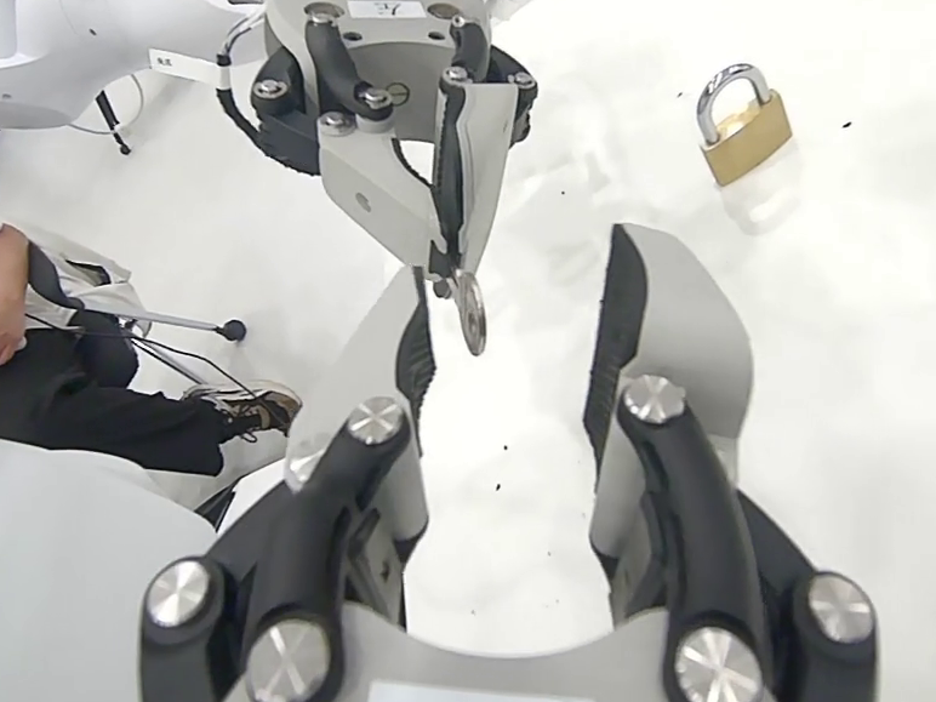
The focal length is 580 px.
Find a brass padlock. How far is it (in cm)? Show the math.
Location: (751, 135)
Opposite edges: (703, 139), (779, 97)
Size in pixels = sqrt((779 - 703)**2 + (139 - 97)**2) = 87 px
Actual size ~ 4.1 cm
Distance from the camera = focal length * actual size / size in pixels = 580 * 4.1 / 87 = 27.3 cm
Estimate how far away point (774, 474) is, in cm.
23.1
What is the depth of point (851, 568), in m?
0.202
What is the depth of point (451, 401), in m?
0.347
